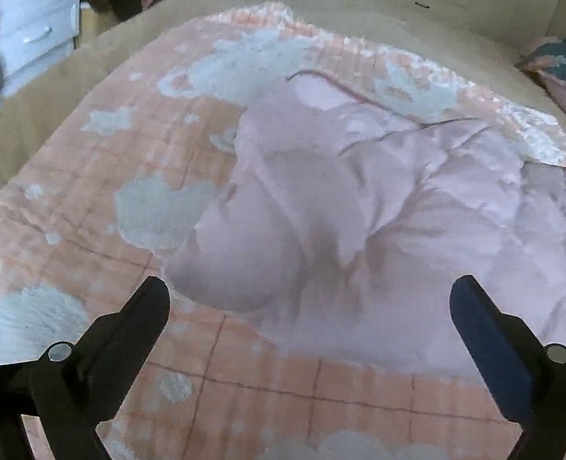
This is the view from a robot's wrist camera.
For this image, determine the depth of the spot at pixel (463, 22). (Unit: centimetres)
214.5 cm

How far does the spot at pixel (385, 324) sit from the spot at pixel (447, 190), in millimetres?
129 mm

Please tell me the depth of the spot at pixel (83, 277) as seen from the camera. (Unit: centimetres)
24.4 cm

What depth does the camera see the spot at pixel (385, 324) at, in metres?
0.172 m

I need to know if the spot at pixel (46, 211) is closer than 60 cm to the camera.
yes

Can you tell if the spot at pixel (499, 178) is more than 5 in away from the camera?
yes

